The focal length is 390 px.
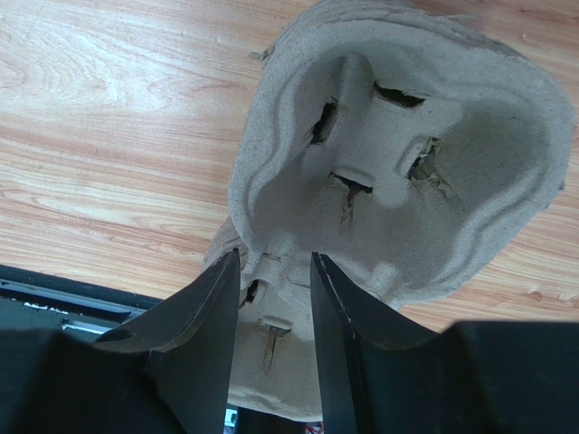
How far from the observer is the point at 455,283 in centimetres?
16.0

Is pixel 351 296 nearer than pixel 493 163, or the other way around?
pixel 351 296

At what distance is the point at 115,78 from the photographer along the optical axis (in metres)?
0.228

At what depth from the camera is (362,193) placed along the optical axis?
18.7 centimetres

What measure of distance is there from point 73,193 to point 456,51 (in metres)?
0.261

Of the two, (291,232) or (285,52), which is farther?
(291,232)

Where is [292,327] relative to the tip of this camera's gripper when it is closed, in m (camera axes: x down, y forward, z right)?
(0.052, 0.095, 0.008)

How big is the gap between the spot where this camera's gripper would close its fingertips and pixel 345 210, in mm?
48

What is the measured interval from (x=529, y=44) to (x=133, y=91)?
22.1 centimetres

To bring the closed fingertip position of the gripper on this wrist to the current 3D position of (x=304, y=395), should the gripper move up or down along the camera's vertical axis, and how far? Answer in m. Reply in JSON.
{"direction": "down", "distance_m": 0.088}

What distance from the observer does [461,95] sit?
128mm

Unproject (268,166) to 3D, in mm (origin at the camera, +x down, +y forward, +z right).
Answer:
(-19, 143, -8)

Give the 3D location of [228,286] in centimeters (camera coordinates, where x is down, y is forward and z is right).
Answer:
(2.0, 11.1, -1.7)

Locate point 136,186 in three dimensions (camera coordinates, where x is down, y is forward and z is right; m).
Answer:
(-0.021, 0.267, -0.107)

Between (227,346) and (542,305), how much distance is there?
284mm

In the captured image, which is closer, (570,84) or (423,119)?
(423,119)

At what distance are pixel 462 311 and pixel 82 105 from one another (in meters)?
0.307

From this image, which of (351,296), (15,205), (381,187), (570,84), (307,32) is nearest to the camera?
(351,296)

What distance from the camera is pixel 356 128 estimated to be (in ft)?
0.586

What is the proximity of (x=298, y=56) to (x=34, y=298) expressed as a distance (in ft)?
1.114

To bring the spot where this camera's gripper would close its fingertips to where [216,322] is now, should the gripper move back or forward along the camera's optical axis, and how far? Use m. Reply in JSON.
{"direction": "back", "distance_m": 0.061}

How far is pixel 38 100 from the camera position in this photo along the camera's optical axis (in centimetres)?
23.8

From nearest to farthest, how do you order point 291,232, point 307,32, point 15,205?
1. point 307,32
2. point 291,232
3. point 15,205

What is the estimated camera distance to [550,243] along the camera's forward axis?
26.7 cm

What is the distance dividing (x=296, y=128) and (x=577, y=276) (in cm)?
25.5

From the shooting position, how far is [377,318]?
8.4cm

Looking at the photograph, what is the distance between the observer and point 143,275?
31.1 centimetres
